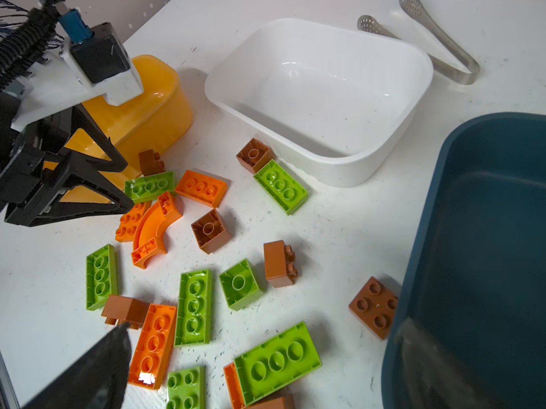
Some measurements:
> How far should the fingers shift up or down, in the wrist frame, to be in line with the white container at pixel (326, 87) in mm?
26 mm up.
> Compute the distance along the gripper's forward axis from the finger tips to the white container at pixel (326, 87). Answer in mm.
Estimated 328 mm.
> Does reaching the brown cube at pixel (372, 306) mean moving the hand left or right?
The brown cube at pixel (372, 306)? right.
